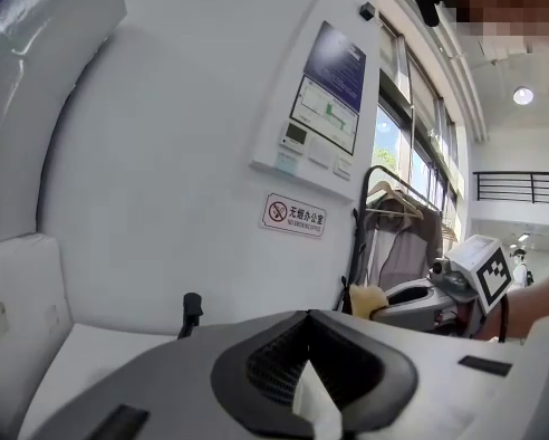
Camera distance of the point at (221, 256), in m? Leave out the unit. 0.490
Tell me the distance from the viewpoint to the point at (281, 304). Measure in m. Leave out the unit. 0.563
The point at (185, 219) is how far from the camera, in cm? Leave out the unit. 44.7
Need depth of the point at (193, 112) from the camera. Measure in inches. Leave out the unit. 16.6
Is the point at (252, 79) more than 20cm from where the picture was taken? Yes
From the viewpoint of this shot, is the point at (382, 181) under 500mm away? No
